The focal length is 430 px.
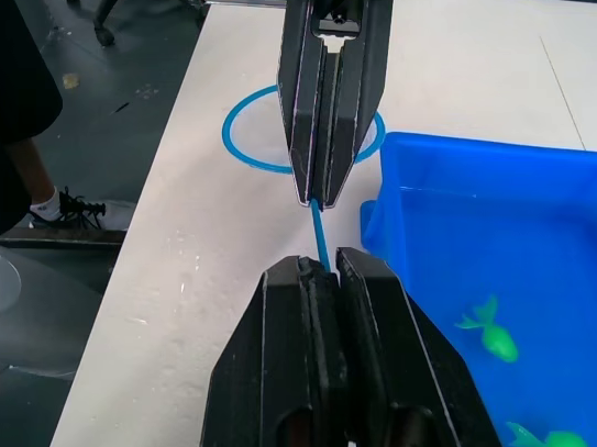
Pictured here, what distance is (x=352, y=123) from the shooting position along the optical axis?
12.7 centimetres

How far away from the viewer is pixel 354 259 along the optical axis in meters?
0.082

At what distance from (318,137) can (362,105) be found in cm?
1.6

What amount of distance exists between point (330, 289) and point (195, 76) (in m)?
0.403

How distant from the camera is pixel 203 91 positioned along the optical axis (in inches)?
16.42

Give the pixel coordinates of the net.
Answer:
[319,233]

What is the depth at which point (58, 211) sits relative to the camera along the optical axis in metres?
0.947

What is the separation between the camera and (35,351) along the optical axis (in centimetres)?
42.2

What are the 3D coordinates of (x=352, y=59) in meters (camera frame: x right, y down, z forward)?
(0.016, -0.049, 0.129)

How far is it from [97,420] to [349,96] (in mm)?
240

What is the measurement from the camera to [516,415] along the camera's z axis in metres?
0.249

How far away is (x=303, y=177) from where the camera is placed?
12.7 centimetres

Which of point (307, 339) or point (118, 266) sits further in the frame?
point (118, 266)

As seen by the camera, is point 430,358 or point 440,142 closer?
point 430,358

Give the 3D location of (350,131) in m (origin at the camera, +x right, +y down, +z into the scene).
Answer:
(0.015, -0.027, 0.127)

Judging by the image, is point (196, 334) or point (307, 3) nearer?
point (307, 3)

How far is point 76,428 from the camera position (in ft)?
0.818

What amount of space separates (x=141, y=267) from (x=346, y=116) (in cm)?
23.1
